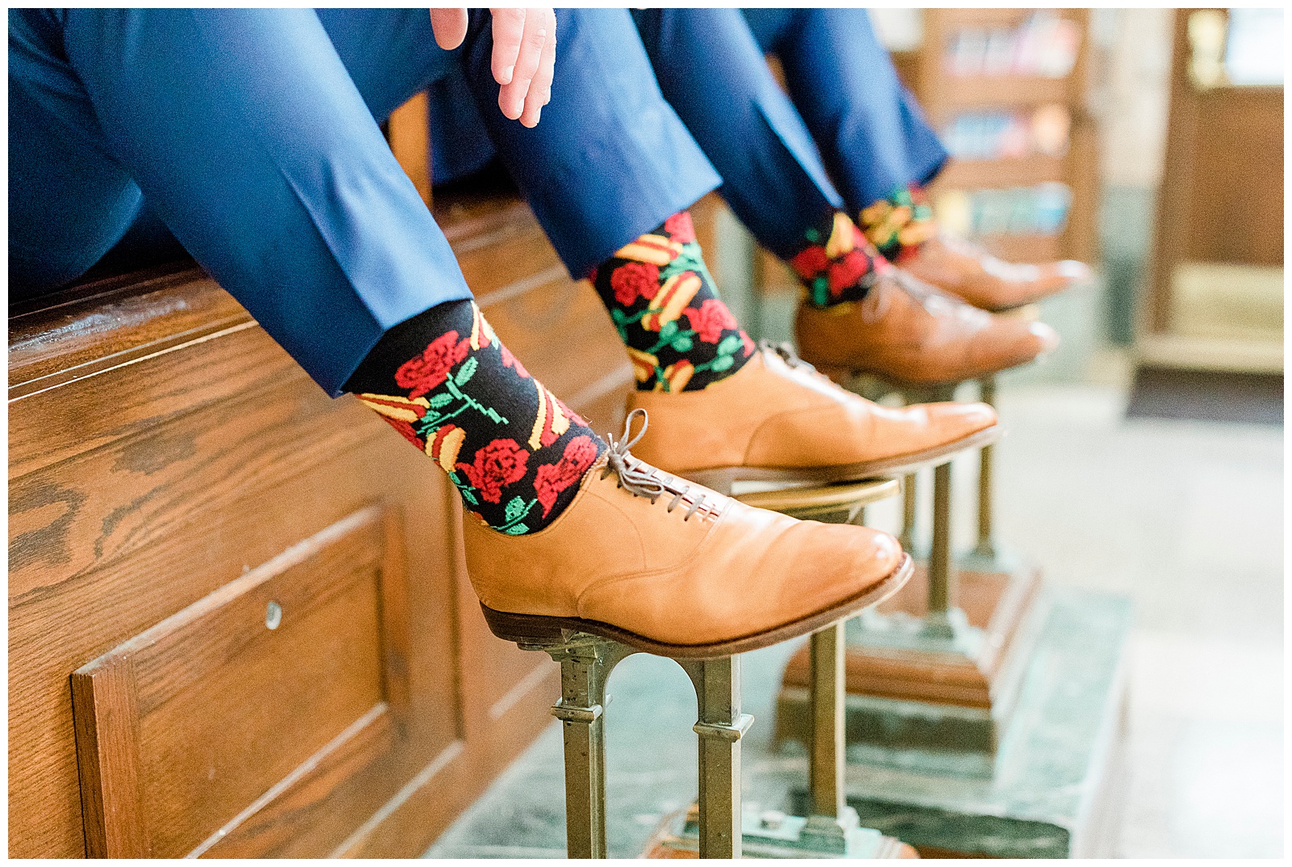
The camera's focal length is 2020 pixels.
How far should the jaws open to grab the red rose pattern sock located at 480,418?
For the red rose pattern sock located at 480,418, the width is 8.0cm.

